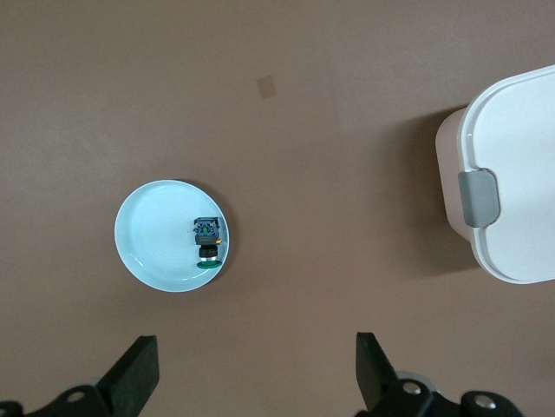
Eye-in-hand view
As seen in the photo, which lies farther from the camera: the light-blue plate at (x=152, y=248) or the point at (x=455, y=196)? Reply in plain English.
Ranking the light-blue plate at (x=152, y=248) and the point at (x=455, y=196) by depth, the farther comes out as the light-blue plate at (x=152, y=248).
Which object has the greater depth, the point at (x=386, y=301) or the point at (x=525, y=117)? Reply in plain English.
Of the point at (x=386, y=301) and the point at (x=525, y=117), the one with the larger depth is the point at (x=386, y=301).
For this image, determine the depth of the point at (x=16, y=238). Give it in millimetres. Reply in plain English.
Relative to the camera, the point at (x=16, y=238) sits at a depth of 560 mm.
